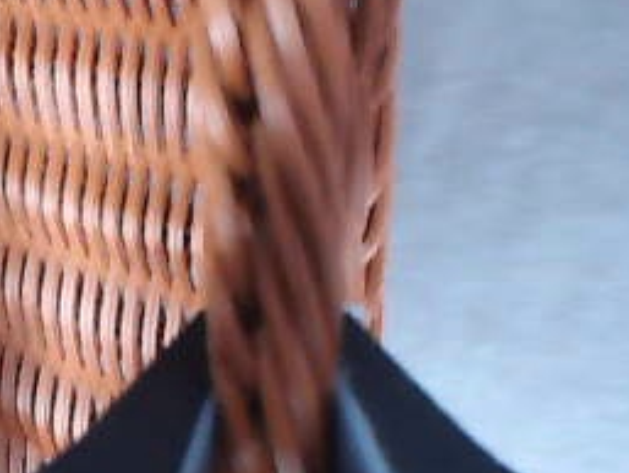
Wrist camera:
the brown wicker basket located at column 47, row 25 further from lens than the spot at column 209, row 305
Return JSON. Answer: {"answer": true}
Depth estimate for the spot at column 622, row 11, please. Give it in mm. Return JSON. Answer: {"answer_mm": 315}
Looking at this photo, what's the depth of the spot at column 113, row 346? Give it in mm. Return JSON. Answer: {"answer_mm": 194}
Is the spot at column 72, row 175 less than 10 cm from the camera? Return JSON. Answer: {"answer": false}
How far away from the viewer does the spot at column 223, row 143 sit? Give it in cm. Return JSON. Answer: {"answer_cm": 10.6}
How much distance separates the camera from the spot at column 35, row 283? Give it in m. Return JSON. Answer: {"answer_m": 0.205}
